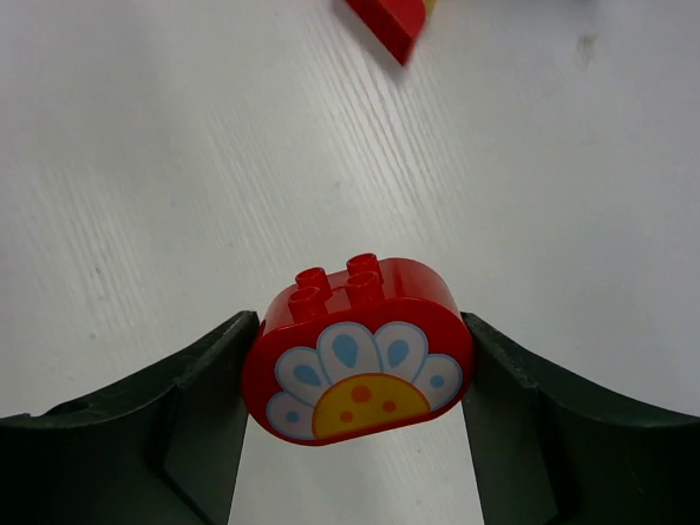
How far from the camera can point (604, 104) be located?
0.913 feet

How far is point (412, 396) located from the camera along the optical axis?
11.8 cm

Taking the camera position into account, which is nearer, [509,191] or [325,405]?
[325,405]

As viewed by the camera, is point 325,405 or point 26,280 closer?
point 325,405

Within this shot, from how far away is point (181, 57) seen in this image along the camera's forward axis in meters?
0.262

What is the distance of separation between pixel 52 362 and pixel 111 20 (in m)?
0.192

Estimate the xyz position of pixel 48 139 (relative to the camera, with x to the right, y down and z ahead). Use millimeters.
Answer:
(-165, -68, 254)

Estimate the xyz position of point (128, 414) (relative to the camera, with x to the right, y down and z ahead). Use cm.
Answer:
(-3.3, 2.3, 7.0)

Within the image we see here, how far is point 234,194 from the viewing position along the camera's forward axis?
0.851ft

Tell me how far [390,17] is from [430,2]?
3.2cm

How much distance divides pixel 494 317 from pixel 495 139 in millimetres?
104

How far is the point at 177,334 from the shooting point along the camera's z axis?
0.828 ft

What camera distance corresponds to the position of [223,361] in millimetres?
112

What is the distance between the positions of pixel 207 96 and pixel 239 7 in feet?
0.184

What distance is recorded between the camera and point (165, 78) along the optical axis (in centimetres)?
26.0

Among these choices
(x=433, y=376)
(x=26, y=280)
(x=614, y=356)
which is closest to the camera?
(x=433, y=376)

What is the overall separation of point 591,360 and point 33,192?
1.074 ft

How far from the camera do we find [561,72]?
0.278m

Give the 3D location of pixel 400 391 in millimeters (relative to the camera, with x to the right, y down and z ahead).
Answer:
(13, 32, 117)

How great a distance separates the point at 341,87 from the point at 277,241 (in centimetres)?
9.6

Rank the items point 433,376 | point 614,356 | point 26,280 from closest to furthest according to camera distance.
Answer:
1. point 433,376
2. point 26,280
3. point 614,356

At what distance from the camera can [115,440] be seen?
0.064 metres
